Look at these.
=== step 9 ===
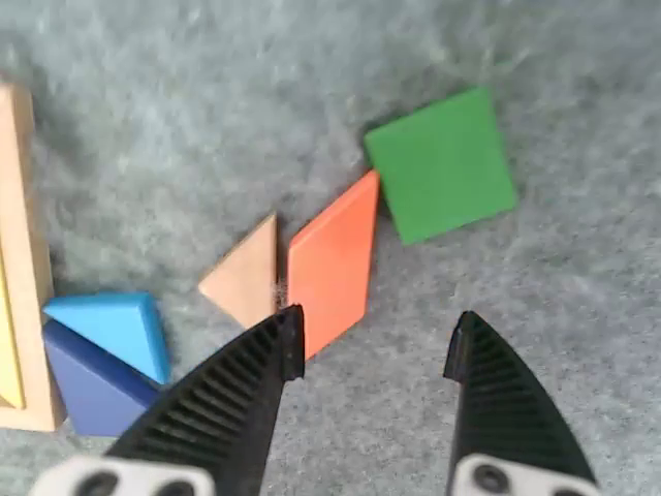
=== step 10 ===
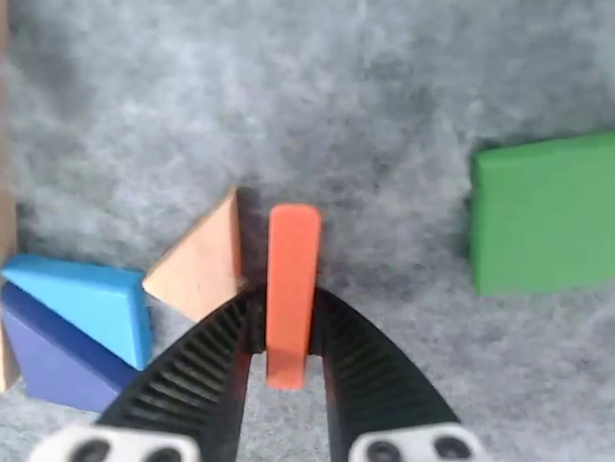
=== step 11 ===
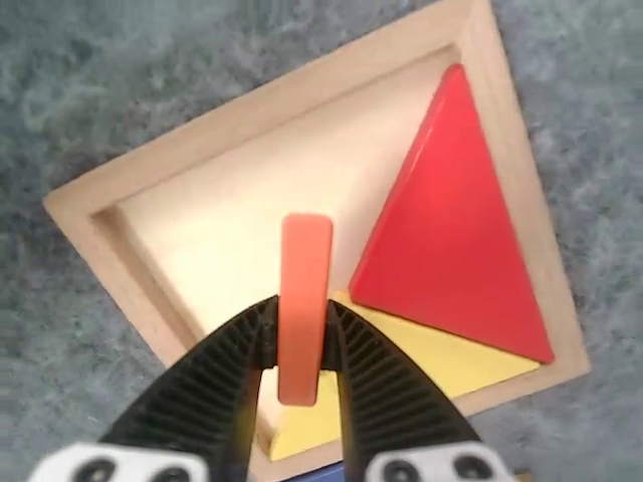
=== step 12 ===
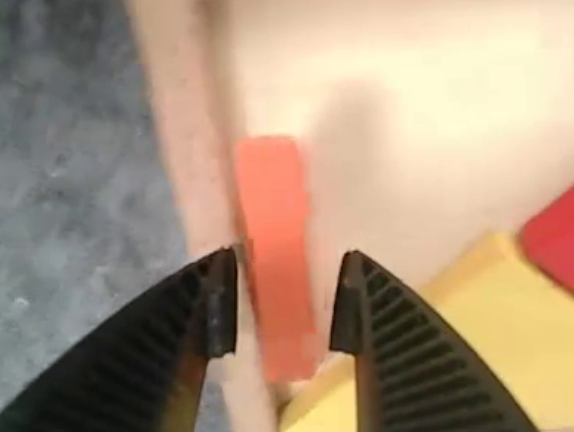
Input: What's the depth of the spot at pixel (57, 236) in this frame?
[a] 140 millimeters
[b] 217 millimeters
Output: a
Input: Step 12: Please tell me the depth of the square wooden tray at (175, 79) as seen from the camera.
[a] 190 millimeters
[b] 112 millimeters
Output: b
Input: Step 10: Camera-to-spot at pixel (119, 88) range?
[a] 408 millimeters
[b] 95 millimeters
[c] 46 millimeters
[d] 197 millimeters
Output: b
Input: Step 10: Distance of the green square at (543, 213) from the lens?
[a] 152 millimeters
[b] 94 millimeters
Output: b
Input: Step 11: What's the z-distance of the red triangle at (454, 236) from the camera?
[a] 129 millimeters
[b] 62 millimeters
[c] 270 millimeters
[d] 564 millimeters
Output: a
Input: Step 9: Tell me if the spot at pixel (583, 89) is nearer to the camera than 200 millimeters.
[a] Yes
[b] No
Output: a
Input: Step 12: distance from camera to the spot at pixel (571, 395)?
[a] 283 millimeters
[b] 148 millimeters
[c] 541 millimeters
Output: b
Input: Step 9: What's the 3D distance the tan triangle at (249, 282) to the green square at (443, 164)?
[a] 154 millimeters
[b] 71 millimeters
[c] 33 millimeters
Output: b
